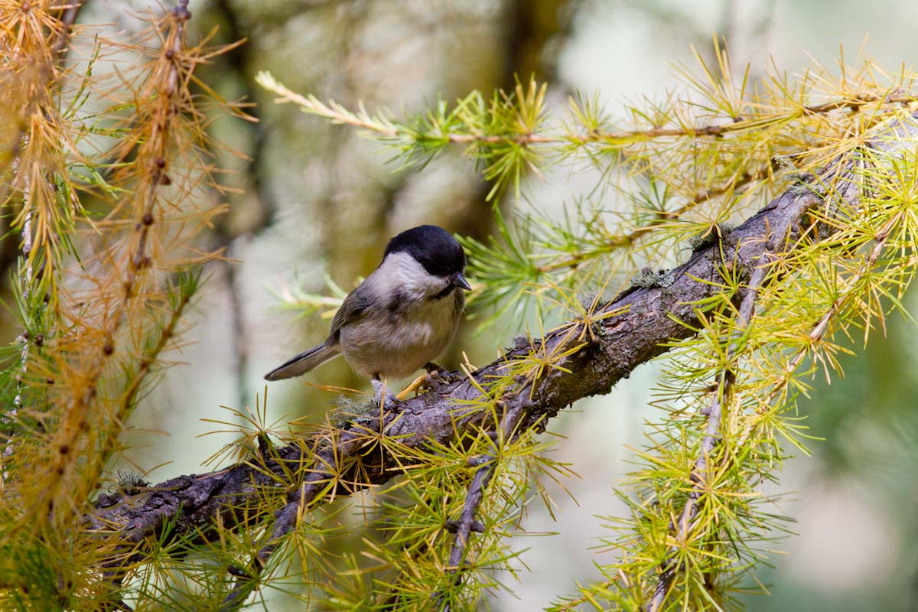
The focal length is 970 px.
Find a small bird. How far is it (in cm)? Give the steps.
Location: (395, 311)
Edge pixels: (266, 379), (460, 249)
Size in the image = √((460 − 266)² + (379 − 249)²) = 234 px
True size ≈ 9.3 cm
Distance = focal length × true size / size in the image = 970 × 9.3 / 234 = 38.6 cm
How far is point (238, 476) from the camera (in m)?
0.299
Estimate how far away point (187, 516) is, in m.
0.291
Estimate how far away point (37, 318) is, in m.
0.241
